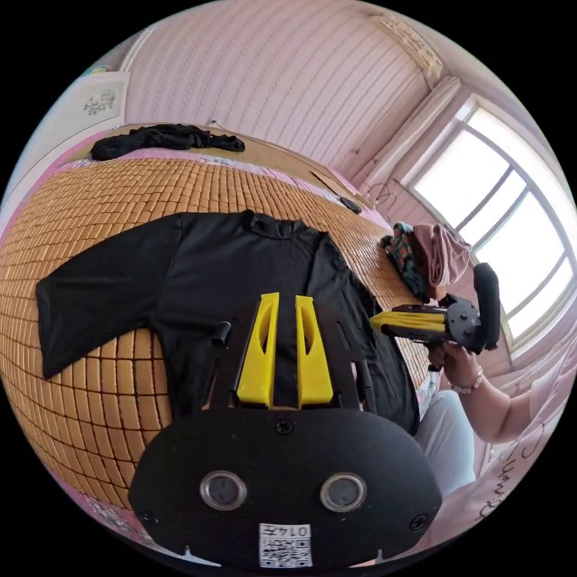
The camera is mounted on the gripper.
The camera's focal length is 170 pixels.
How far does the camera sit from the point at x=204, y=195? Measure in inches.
14.7 inches
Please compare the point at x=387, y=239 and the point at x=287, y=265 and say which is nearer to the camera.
the point at x=287, y=265
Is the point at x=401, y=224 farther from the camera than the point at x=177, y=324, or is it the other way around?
the point at x=401, y=224
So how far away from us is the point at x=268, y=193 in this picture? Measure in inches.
20.6 inches
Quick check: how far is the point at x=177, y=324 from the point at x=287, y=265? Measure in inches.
9.6 inches
